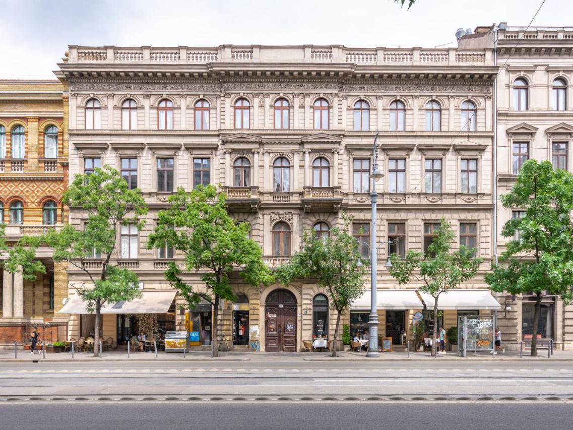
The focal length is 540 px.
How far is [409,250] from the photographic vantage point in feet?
98.9

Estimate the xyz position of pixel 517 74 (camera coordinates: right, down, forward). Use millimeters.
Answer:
(14460, -8760, 33710)

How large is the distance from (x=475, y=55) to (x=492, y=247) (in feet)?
39.6

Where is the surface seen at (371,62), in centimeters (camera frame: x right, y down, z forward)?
(531, -950, 3357)

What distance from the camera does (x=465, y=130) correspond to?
33527mm

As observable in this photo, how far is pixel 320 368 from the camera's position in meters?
22.4

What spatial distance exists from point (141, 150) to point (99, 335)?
37.1ft

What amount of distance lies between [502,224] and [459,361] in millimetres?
10872

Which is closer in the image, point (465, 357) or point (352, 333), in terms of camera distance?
point (465, 357)

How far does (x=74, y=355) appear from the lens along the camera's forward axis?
1158 inches

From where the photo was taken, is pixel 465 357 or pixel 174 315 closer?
pixel 465 357

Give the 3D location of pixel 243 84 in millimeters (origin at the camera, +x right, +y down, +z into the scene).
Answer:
(-2646, -8062, 33167)

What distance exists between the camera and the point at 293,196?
1292 inches

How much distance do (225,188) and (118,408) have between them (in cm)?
1947

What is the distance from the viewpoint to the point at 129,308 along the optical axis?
3070cm

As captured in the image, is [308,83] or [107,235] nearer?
[107,235]

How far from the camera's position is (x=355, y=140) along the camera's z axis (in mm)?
33472

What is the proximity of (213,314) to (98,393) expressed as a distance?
13.9 meters

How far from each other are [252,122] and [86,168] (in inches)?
418

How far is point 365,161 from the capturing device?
33.7m

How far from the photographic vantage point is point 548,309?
33506 mm
